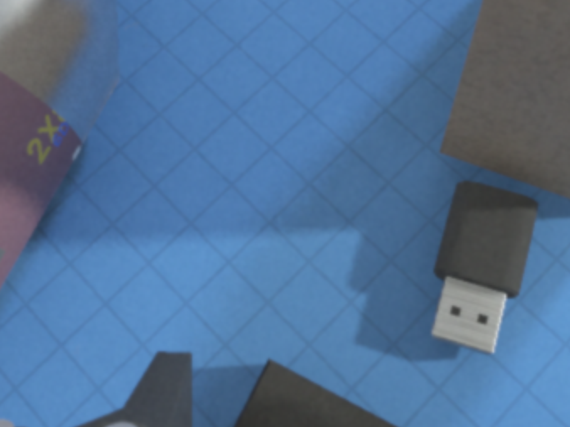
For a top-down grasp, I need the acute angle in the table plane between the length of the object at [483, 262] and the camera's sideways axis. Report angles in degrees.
72 degrees.

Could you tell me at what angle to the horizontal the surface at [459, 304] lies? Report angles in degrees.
0 degrees.

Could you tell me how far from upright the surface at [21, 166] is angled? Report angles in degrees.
13 degrees.

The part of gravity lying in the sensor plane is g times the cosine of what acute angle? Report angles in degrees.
74 degrees.

